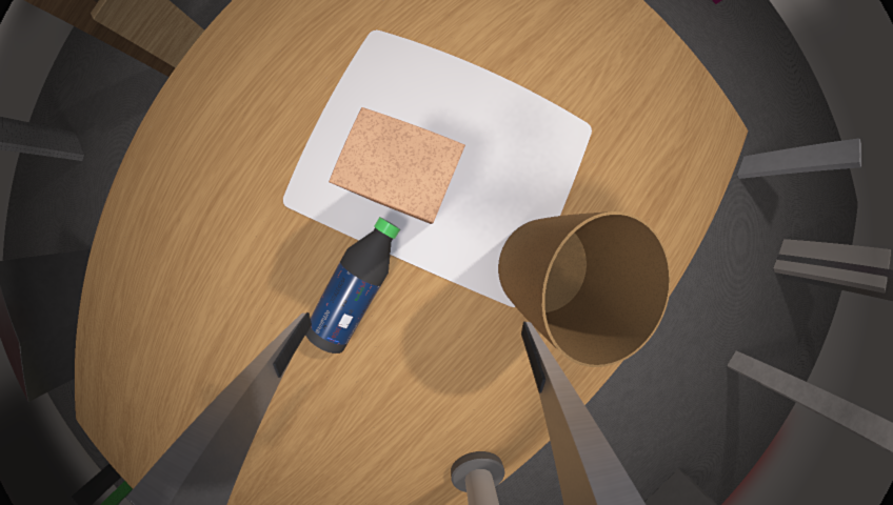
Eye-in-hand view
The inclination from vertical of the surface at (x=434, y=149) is 90 degrees.
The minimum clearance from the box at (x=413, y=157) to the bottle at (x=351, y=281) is 1.4 cm.
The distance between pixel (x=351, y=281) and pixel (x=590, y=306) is 29.6 cm.
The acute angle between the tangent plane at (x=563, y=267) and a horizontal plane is 0 degrees.
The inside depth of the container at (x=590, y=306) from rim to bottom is 17.0 cm.
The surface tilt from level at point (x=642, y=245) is 90 degrees.
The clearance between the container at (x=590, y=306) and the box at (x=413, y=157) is 9.5 cm.
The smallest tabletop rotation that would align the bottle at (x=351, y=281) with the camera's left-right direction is 58 degrees.
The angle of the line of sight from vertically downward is 6 degrees.
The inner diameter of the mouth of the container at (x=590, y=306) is 13.4 cm.
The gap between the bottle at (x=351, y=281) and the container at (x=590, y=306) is 13.0 cm.
